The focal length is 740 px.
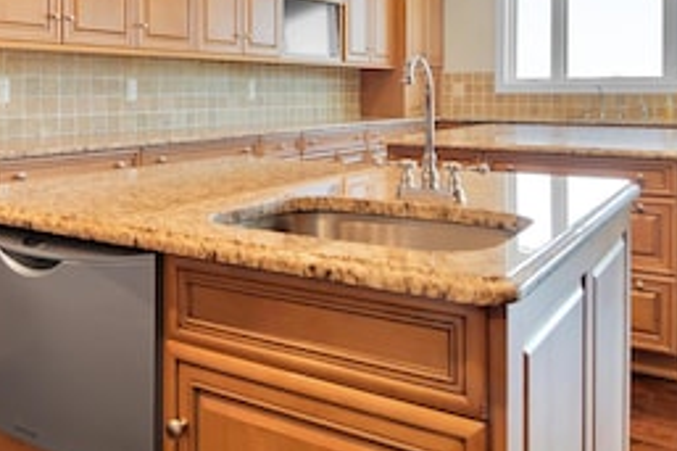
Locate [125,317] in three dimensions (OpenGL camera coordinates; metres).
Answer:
(-0.36, -0.14, -1.25)

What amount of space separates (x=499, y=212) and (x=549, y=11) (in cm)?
494

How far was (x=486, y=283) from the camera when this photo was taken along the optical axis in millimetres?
909

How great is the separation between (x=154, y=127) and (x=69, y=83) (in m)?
0.63

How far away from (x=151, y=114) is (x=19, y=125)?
2.76 ft

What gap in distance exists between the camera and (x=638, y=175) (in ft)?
9.45

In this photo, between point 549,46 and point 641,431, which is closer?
point 641,431

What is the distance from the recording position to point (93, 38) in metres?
3.26

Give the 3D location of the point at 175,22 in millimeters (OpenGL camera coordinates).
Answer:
(-855, 1060, -3681)

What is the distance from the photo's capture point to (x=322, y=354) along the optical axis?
3.59 ft

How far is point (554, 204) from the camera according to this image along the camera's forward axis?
4.77ft

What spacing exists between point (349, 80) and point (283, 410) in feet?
16.0

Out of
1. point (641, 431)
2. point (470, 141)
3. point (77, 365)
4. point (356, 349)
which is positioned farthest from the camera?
point (470, 141)

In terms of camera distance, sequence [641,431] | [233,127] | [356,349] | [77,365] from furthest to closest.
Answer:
1. [233,127]
2. [641,431]
3. [77,365]
4. [356,349]

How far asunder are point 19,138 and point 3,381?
2174 mm

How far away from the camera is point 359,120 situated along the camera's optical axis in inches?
235

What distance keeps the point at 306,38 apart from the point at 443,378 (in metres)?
4.00

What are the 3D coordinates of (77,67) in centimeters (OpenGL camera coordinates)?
(-131, 80, -356)

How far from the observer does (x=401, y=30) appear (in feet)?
18.4

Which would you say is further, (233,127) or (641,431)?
(233,127)

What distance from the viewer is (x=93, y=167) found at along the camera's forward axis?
10.2 feet

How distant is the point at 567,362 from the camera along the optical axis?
4.09ft

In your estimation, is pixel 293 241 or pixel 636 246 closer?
pixel 293 241
